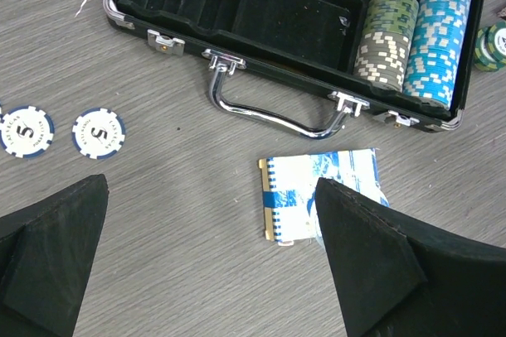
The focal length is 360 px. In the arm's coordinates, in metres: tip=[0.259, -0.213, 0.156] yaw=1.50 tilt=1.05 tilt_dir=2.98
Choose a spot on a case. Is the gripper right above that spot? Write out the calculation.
Case: at (283, 40)
Where the gripper would land: (185, 194)
Gap right in the image ≈ 0.080 m
Gap up in the image ≈ 0.128 m
Image right, in the arm's axes = (cos(yaw), sin(yaw)) = (cos(1.50), sin(1.50)) = (0.071, 0.997)
Image up, in the arm's axes = (-sin(yaw), cos(yaw)) = (-0.997, 0.071)
Move = gap right × image right + gap up × image up = 0.080 × (0.071, 0.997) + 0.128 × (-0.997, 0.071) = (-0.122, 0.089) m
Goal = tip + move = (0.259, -0.213) + (-0.122, 0.089) = (0.137, -0.124) m
Length of the move = √((-0.122)² + 0.089²) = 0.151 m
Lined up (within 0.02 m)? 0.151 ≥ 0.02, so no
